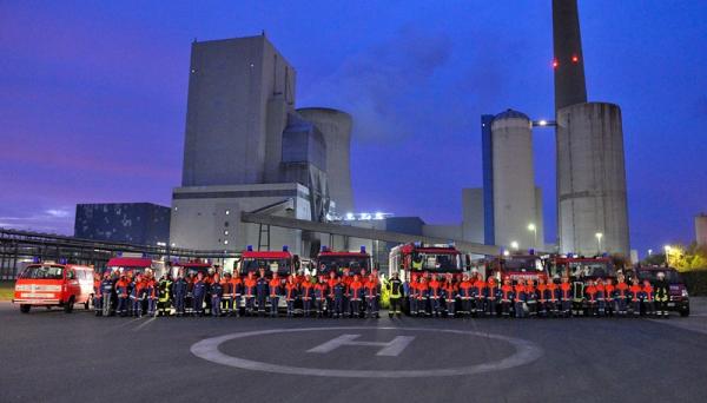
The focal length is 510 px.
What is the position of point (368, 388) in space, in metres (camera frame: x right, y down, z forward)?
(0.20, 2.57, 7.06)

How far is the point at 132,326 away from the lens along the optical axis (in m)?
15.4

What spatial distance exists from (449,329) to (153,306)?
38.3 feet

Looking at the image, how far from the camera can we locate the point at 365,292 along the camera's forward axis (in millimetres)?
19938

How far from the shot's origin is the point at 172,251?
74438 mm

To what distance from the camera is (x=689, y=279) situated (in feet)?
133

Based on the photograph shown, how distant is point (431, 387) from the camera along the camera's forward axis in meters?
7.18

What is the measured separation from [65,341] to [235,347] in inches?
165

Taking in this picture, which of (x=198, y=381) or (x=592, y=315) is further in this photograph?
(x=592, y=315)

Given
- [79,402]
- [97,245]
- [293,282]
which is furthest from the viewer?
[97,245]

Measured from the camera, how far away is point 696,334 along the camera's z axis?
14609mm

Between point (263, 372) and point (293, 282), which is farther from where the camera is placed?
point (293, 282)

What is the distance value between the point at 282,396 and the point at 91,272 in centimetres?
2134

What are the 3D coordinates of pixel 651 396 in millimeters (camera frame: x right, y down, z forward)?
(3928, 2574, 6770)

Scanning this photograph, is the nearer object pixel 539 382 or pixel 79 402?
pixel 79 402

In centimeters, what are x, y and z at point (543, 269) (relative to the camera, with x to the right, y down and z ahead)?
(897, 319, 2417)

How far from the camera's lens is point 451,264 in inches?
868

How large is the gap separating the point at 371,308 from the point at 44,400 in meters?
14.5

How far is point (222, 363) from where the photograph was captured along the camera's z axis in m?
8.89

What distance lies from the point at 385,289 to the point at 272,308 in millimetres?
7970

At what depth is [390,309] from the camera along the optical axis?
68.0ft

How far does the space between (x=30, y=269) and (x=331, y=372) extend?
18.1 metres

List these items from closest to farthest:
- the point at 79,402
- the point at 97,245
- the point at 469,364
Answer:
the point at 79,402 → the point at 469,364 → the point at 97,245
